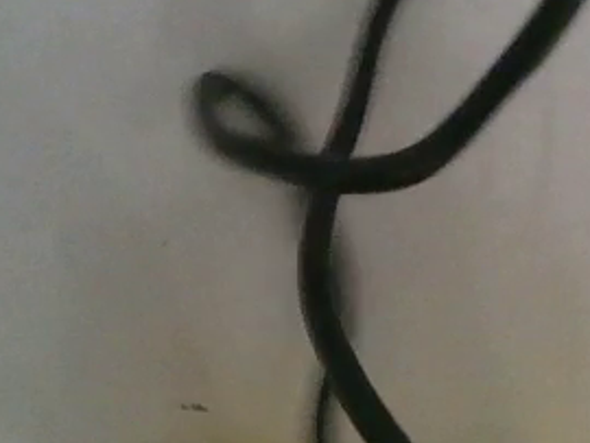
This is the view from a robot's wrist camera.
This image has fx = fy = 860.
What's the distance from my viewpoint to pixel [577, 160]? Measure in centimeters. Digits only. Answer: 9.1
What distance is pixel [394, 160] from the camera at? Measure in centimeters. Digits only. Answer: 9.0
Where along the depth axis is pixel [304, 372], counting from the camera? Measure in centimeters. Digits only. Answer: 9.6
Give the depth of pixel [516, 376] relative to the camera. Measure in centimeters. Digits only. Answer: 9.6
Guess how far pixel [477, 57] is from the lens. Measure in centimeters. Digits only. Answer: 8.8
